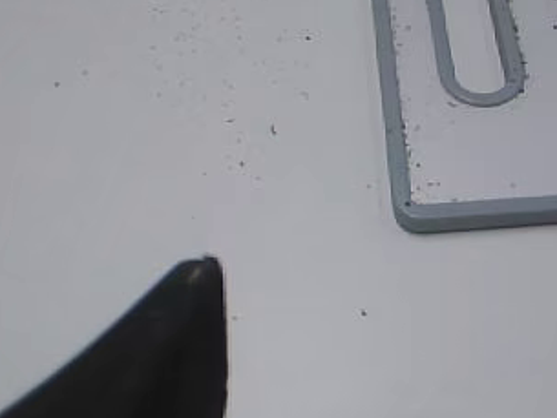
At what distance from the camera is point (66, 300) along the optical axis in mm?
376

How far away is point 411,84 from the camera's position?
411 mm

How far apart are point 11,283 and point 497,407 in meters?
0.20

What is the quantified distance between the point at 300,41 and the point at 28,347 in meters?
0.18

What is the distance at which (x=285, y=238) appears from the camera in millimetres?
380

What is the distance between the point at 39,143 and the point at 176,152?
61 mm

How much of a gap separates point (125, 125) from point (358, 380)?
160 mm

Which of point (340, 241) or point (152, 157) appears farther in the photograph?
point (152, 157)

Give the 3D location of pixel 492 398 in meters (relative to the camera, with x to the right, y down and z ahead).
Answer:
(0.079, 0.070, 0.337)

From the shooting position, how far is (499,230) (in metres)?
0.37

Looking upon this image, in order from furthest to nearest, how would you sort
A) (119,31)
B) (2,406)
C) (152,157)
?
(119,31)
(152,157)
(2,406)

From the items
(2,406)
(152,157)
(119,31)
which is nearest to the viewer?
(2,406)

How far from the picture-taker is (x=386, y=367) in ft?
1.14

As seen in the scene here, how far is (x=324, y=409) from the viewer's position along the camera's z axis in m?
0.34

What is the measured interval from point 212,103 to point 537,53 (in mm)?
156

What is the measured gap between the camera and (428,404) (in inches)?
13.33

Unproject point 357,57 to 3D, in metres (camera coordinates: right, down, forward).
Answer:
(0.037, -0.073, 0.426)

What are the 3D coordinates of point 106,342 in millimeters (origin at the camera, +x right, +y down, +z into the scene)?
(-17, 13, 98)

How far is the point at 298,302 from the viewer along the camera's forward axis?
0.36 m

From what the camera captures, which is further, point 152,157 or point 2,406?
point 152,157

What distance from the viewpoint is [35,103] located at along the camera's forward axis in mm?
429

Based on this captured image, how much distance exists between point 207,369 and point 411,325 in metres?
0.25
